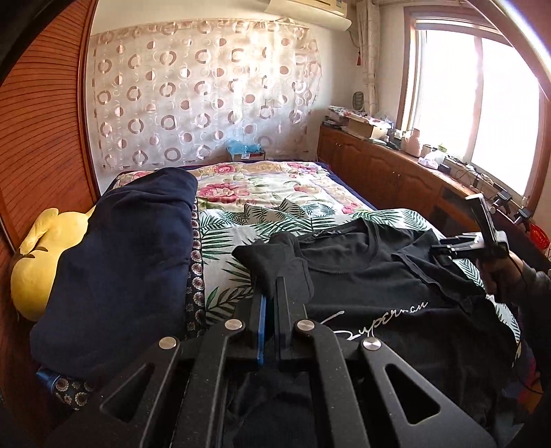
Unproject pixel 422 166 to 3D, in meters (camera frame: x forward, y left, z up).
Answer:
(1.155, -1.053, 0.456)

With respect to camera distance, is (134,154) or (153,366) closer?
(153,366)

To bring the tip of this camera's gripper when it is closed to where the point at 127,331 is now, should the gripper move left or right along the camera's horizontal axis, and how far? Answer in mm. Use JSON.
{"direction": "left", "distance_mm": 111}

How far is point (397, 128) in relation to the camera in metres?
1.537

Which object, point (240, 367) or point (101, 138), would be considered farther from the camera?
point (101, 138)

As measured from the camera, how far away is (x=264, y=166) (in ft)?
4.376

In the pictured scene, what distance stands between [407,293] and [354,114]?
6.159 ft

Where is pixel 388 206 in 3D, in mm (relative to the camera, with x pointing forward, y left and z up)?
(1457, -904, 193)

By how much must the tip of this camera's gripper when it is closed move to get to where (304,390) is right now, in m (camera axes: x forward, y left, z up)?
(0.024, -0.031, -0.110)

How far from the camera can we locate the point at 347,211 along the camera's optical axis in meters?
0.978

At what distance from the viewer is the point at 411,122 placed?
56.66 inches

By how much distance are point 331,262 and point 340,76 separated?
228.4cm

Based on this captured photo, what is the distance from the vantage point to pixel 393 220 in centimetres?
41.9

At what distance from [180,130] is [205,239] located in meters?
1.722

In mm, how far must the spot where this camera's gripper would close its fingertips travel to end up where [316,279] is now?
154

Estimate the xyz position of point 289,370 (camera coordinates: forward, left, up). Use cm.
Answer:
(6.6, -0.7, -5.0)

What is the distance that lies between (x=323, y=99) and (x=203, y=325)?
7.457ft

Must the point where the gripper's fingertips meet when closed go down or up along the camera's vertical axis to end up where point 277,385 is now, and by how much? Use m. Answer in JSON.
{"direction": "down", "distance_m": 0.102}

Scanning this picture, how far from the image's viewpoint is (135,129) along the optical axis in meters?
1.457

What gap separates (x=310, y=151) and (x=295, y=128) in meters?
0.305

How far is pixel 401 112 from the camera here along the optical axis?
144.4cm

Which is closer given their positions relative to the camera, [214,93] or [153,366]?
[153,366]

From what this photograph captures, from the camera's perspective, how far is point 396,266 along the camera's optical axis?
287 millimetres

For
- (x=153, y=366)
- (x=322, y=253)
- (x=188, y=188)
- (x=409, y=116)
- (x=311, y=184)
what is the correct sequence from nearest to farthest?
1. (x=153, y=366)
2. (x=188, y=188)
3. (x=322, y=253)
4. (x=311, y=184)
5. (x=409, y=116)

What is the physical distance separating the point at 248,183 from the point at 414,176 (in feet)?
3.710

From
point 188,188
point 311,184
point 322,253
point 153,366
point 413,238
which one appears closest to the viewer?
point 153,366

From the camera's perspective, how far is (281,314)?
3.42 inches
